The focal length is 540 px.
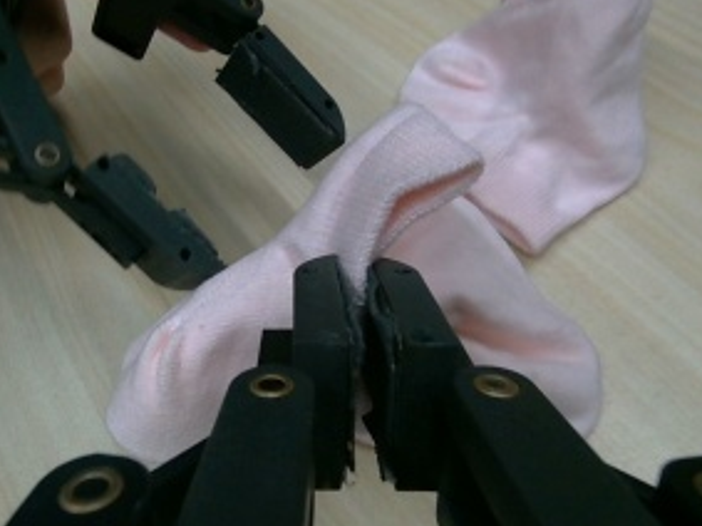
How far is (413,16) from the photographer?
0.23m

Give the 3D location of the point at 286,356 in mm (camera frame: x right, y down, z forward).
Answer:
(-10, 15, 85)

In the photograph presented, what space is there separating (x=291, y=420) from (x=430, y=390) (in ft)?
0.08

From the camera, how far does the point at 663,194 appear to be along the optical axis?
0.19 m

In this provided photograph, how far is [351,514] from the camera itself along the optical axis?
0.470 feet

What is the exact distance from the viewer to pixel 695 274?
172 mm

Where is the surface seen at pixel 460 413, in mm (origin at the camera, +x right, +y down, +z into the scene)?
(13, 19, 69)

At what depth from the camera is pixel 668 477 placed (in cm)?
5.8

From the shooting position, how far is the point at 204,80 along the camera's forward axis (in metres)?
0.22

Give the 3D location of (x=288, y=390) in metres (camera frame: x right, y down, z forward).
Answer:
(-0.008, 0.016, 0.066)

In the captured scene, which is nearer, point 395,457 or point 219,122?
point 395,457

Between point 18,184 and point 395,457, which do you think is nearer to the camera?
point 395,457

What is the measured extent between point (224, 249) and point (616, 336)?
0.412 feet

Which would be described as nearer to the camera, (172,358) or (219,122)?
(172,358)

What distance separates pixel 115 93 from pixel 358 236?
6.74 inches

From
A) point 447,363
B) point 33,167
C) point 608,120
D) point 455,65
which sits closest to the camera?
point 447,363

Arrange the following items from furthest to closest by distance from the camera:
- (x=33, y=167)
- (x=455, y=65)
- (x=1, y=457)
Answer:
1. (x=455, y=65)
2. (x=1, y=457)
3. (x=33, y=167)

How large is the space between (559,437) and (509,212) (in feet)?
0.42

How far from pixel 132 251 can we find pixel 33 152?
0.100 feet

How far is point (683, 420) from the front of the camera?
152mm

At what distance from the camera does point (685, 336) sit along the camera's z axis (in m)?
0.16

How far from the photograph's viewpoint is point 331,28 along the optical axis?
0.23 metres

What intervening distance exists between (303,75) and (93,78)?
5.07 inches
